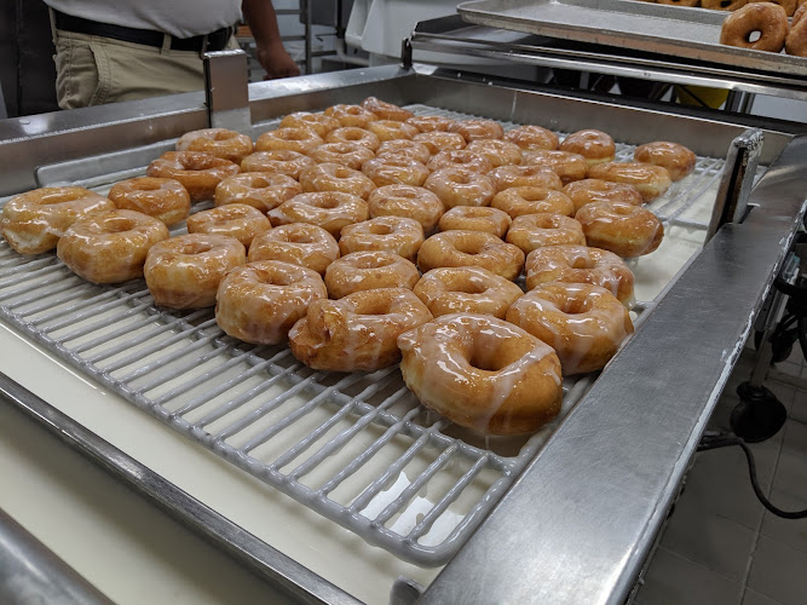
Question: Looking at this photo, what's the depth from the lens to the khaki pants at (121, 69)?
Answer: 194 cm.

